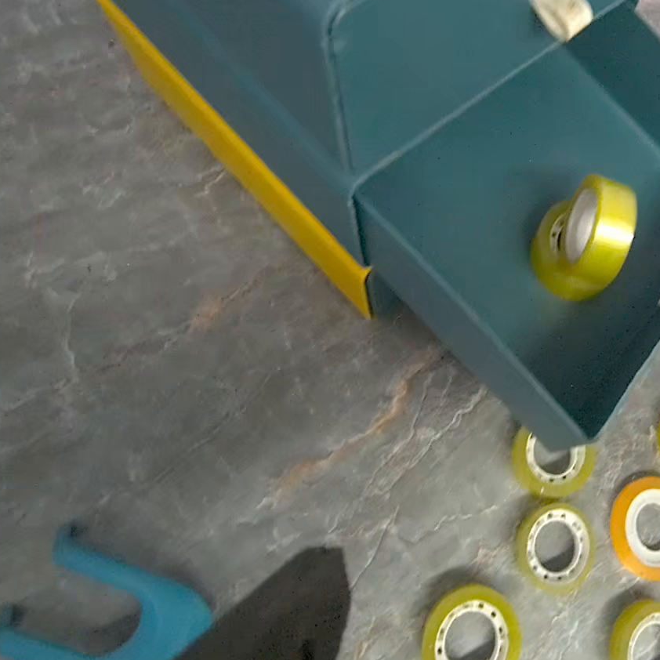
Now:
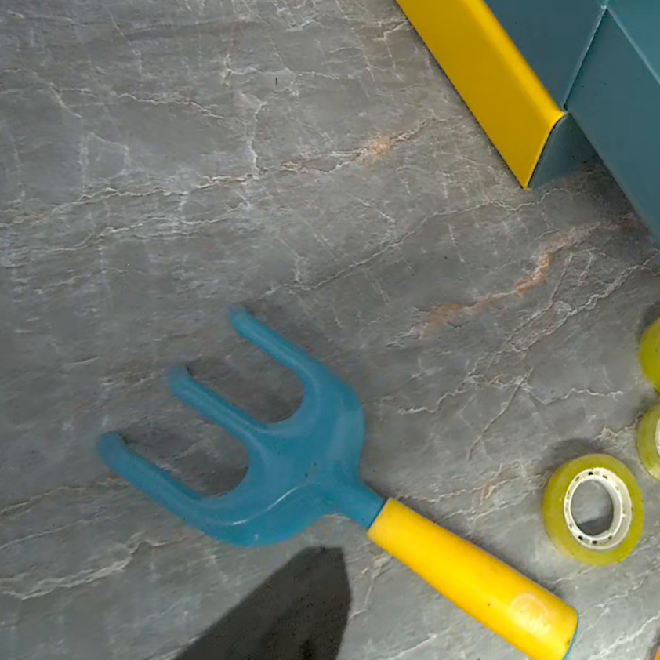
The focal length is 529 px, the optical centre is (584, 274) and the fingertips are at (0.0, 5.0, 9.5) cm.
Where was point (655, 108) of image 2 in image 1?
[428, 282]
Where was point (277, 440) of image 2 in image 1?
out of view
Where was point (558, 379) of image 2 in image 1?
[427, 511]
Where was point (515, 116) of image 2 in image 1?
[335, 265]
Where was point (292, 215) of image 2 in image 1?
[120, 411]
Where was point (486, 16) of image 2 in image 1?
[279, 184]
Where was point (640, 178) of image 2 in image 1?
[444, 331]
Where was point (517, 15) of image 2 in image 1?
[298, 189]
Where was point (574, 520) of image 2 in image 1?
[450, 659]
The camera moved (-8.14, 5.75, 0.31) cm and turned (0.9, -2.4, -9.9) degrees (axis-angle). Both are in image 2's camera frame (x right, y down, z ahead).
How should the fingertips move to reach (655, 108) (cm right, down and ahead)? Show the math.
Same point in image 1: (428, 282)
Lens distortion: small
Corrected for the turn = (428, 282) rotated by (-0.9, 2.4, 9.9) degrees = (452, 265)
Parallax in x = 452 - 655 = -203 px
Pixels from centre = 452 - 584 = -132 px
Depth = (focal length · move right - pixels from centre · move ahead) / parallax = (529 · (-8.14) - (-132) · 0.31) / (-203) = (-4306.06 - (-40.92)) / (-203) = -4265.14 / (-203) = 21.0 cm
Right of the camera ≈ 2.8 cm
Down from the camera ≈ -6.2 cm
From the fingertips = (right, down, depth) - fingertips = (2.8, -6.2, 21.0) - (0.0, 5.0, 9.5) = (2.8, -11.2, 11.5) cm
If I closed now, would that point be between the fingertips? no
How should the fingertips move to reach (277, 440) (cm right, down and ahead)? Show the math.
Same point in image 1: out of view, so can't triangulate
Depth ≈ 22.4 cm
Right of the camera ≈ -13.1 cm
Down from the camera ≈ 6.6 cm
From the fingertips = (right, down, depth) - fingertips = (-13.1, 6.6, 22.4) - (0.0, 5.0, 9.5) = (-13.1, 1.6, 12.9) cm
If I closed now, would that point be between the fingertips? no
